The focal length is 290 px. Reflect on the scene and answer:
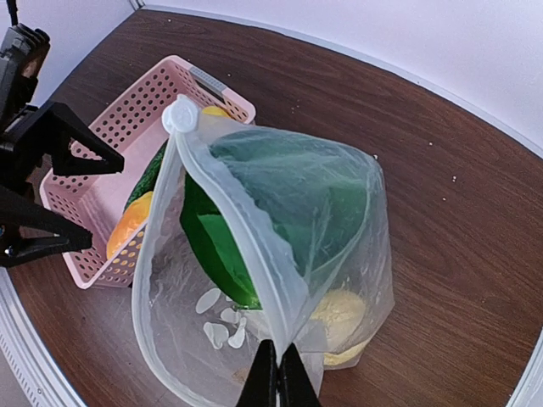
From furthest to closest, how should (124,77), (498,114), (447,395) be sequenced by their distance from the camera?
1. (124,77)
2. (498,114)
3. (447,395)

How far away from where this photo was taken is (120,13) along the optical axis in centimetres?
63.2

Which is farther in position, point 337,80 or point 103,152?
point 337,80

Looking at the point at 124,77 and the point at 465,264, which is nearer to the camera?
the point at 465,264

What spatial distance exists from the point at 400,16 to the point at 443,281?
367 millimetres

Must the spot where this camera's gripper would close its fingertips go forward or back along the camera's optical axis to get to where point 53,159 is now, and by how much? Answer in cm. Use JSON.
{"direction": "forward", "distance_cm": 10.3}

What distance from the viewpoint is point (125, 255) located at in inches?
11.38

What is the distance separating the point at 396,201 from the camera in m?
0.334

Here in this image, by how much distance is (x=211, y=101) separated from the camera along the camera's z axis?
0.387 meters

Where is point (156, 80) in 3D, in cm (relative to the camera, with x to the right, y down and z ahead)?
(-18.3, -18.5, 39.0)

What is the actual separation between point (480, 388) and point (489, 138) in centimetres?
34.5

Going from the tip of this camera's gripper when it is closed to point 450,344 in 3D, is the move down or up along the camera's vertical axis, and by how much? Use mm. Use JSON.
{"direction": "down", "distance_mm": 111}

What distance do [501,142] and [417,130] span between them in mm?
143

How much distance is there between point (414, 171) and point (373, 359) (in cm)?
23.6

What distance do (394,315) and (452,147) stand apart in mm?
240

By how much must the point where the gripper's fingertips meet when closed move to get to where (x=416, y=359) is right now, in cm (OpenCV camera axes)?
(15.7, 12.4, 17.2)

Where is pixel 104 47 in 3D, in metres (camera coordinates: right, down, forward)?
(-0.453, -0.410, 0.594)

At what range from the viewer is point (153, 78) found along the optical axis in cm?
38.2

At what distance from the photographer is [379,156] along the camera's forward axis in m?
0.358

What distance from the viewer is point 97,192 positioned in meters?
0.411

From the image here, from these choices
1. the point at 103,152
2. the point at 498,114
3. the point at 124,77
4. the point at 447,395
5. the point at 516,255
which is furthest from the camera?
the point at 124,77

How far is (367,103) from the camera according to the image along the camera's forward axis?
15.41 inches

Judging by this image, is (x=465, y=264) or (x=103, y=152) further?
(x=465, y=264)

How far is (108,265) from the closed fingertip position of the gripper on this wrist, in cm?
26.4

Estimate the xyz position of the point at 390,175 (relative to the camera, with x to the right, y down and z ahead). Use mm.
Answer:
(147, -33, 347)

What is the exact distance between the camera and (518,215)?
0.969ft

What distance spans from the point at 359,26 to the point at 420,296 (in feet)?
1.341
